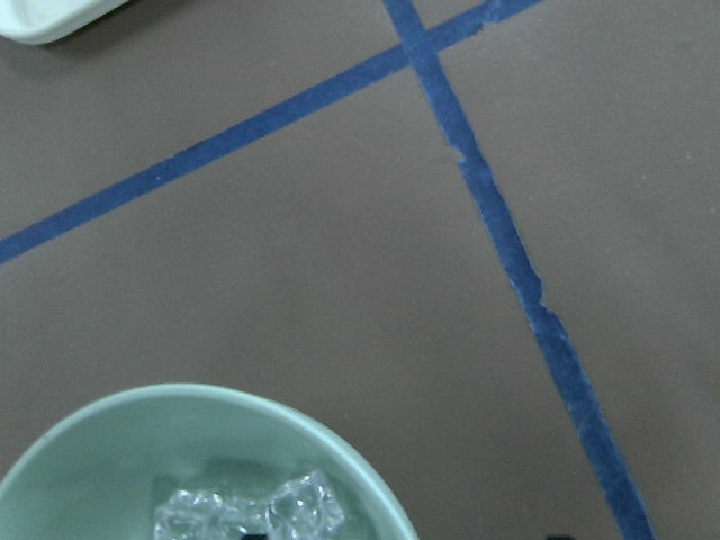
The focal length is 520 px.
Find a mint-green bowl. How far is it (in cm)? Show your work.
Location: (91, 480)
Edges: (18, 462), (366, 462)
Apparent size = 366 − 18 = 348 px
Actual size ≈ 10.2 cm
Distance from the camera = focal length × actual size ÷ apparent size = 520 × 10.2 ÷ 348 = 15.2 cm
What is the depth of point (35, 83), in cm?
23.0
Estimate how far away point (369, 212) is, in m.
0.189
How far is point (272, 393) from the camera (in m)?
0.188
